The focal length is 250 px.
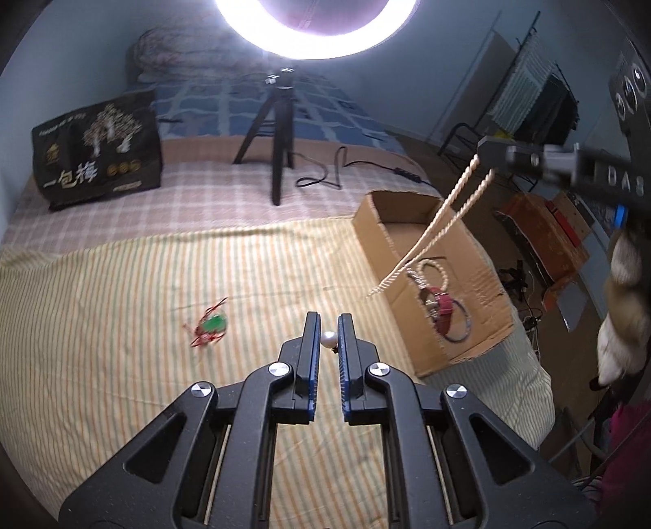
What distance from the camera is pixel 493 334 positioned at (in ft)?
1.014

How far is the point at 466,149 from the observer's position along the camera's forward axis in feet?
6.574

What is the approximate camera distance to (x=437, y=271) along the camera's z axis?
373mm

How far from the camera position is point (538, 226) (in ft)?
3.830

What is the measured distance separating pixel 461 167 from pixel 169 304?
7.031ft

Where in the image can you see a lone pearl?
(328,338)

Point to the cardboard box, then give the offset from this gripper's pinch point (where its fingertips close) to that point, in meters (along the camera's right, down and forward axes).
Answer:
(480, 325), offset (0.241, 0.072, 0.198)

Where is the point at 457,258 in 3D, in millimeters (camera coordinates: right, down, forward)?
(219, 2, 380)

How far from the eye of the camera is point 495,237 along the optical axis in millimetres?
1272

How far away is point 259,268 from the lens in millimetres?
286

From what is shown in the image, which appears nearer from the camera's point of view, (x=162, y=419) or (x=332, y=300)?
(x=162, y=419)

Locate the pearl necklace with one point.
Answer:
(447,201)

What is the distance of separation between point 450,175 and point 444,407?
186.9cm

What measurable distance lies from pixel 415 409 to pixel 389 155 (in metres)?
0.659

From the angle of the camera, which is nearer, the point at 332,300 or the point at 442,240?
the point at 332,300

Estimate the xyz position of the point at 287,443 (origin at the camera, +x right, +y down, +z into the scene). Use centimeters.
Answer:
(-3.6, 17.0, 18.0)

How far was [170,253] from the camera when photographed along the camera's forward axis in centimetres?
25.7

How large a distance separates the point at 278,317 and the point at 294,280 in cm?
5.2

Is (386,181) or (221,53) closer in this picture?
(386,181)

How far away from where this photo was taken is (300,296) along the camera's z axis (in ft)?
0.922
